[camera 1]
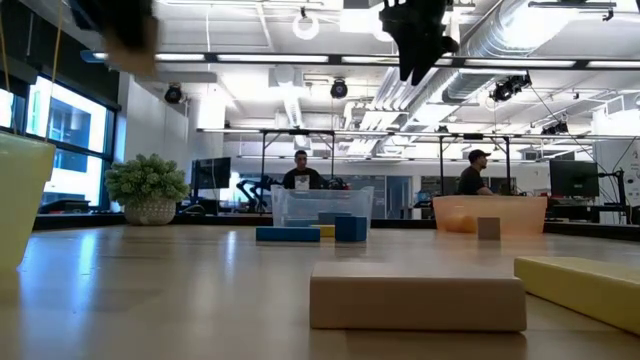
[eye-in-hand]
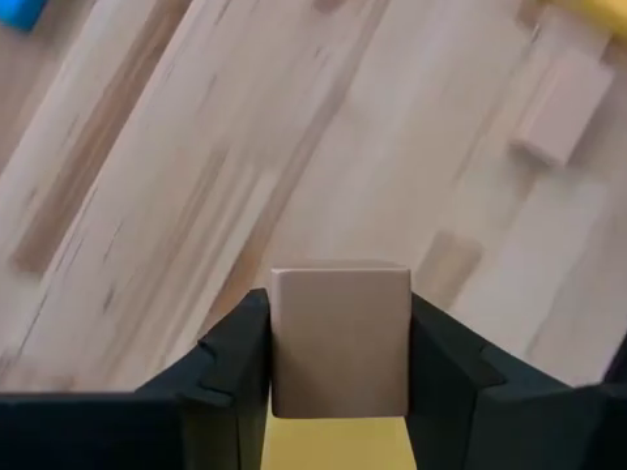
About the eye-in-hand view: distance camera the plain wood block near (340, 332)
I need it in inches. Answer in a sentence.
It's roughly 3.4 inches from the lens.
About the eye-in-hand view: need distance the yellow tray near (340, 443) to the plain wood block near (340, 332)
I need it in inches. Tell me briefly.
Around 7.3 inches.
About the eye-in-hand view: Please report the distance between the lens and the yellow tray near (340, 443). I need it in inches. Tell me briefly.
Looks like 9.5 inches.
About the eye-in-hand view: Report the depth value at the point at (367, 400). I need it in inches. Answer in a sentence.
That's 3.5 inches.
